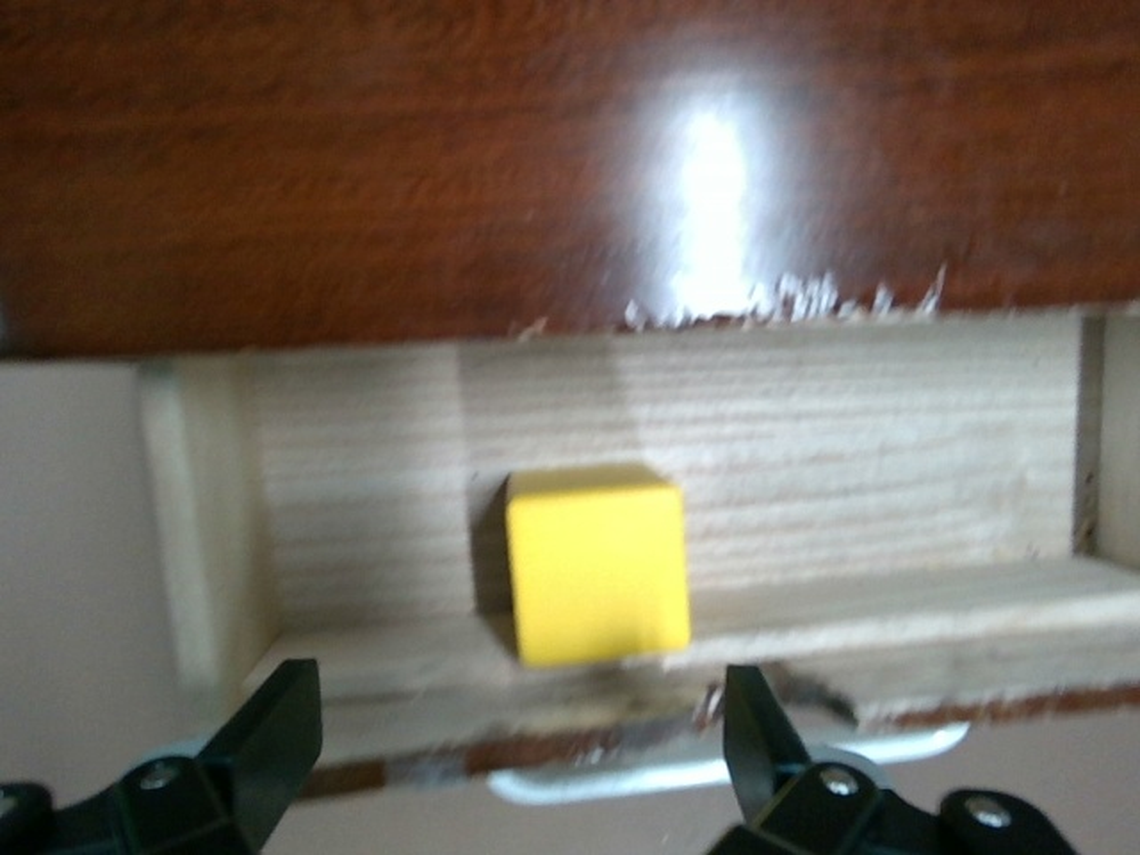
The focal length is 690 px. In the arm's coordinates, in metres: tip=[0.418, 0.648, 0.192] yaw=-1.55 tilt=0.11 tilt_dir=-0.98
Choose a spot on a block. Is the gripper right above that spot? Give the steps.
Block: pixel (595, 535)
Going straight down, the gripper lands at: (524, 626)
Offset right in the picture ≈ 0.022 m
Offset up in the picture ≈ 0.027 m
Picture right, in the arm's axes = (cos(yaw), sin(yaw)) = (cos(-1.55), sin(-1.55)) = (0.021, -1.000)
Picture up, in the arm's axes = (-sin(yaw), cos(yaw)) = (1.000, 0.021)
Move = offset right × picture right + offset up × picture up = 0.022 × (0.021, -1.000) + 0.027 × (1.000, 0.021) = (0.027, -0.021) m
Goal = tip + move = (0.418, 0.648) + (0.027, -0.021) = (0.445, 0.627) m
Length of the move = √(0.027² + (-0.021)²) = 0.034 m
Lined up (within 0.02 m)? 0.034 ≥ 0.02, so no
